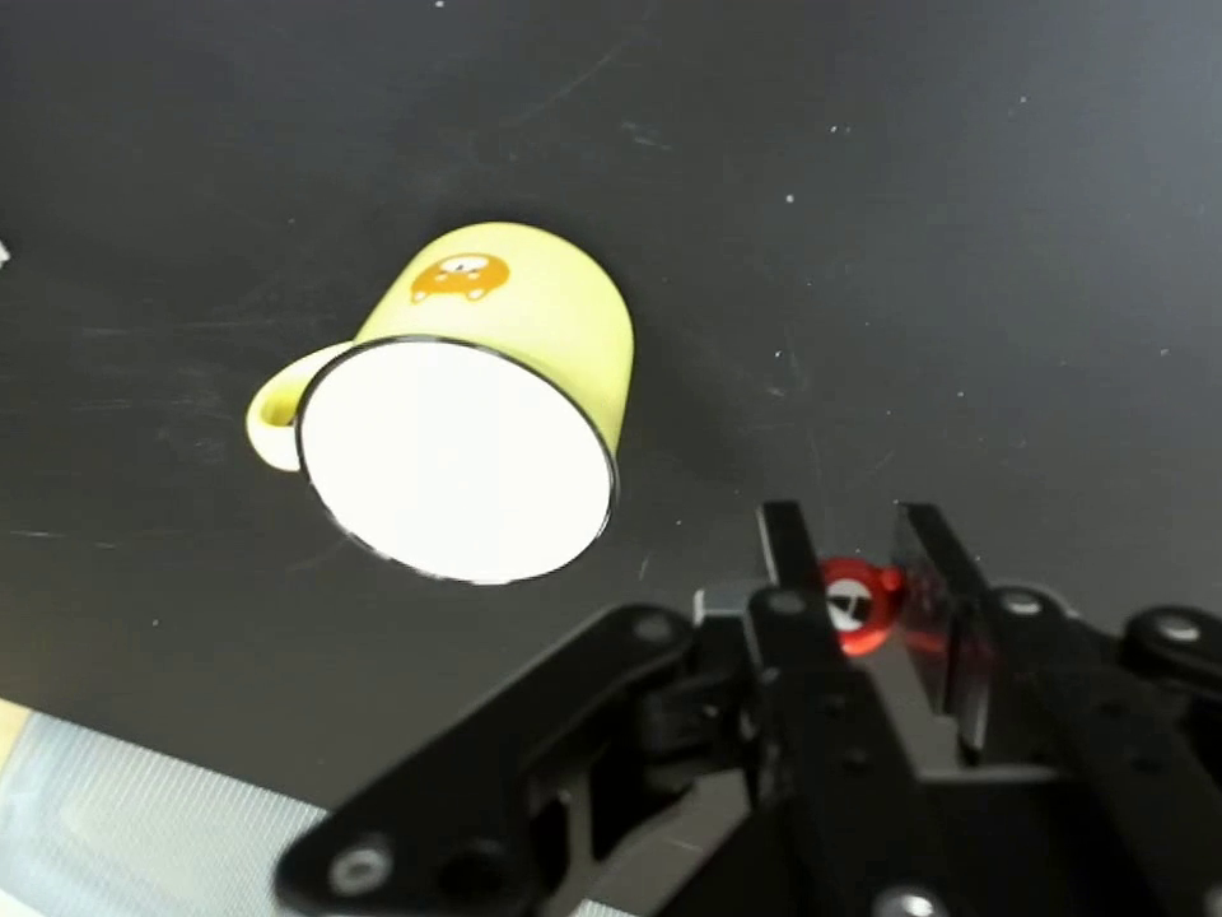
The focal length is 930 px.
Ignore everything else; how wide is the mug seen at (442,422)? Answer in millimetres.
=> 118 millimetres
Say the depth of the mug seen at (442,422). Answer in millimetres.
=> 264 millimetres
